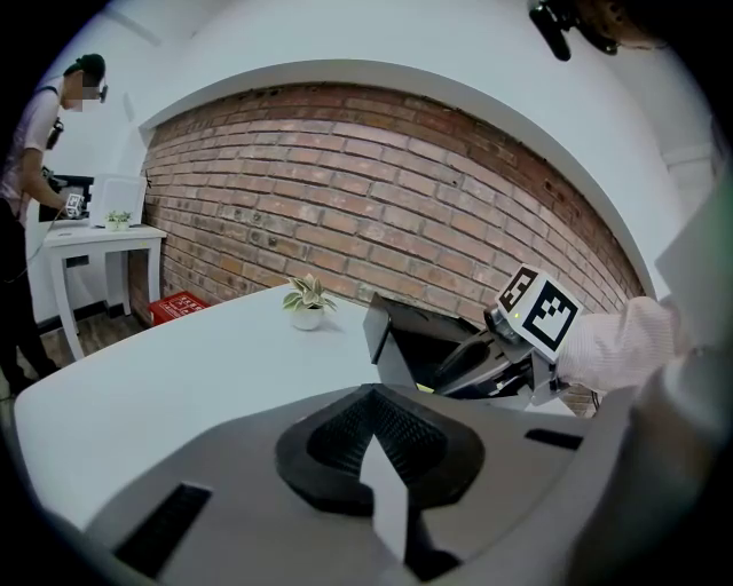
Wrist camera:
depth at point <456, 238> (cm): 46
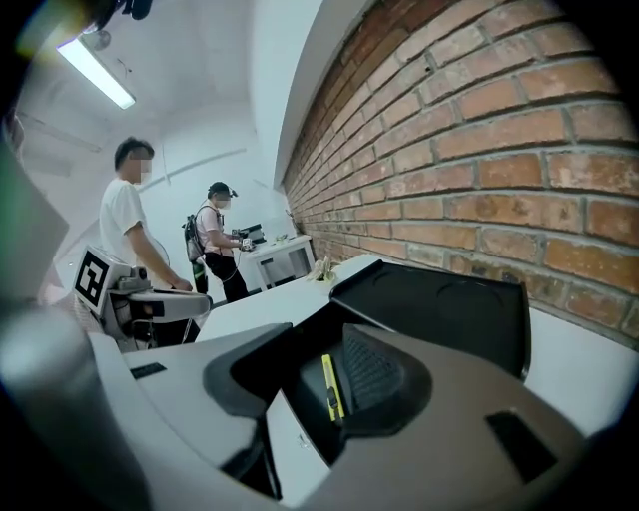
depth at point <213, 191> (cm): 113
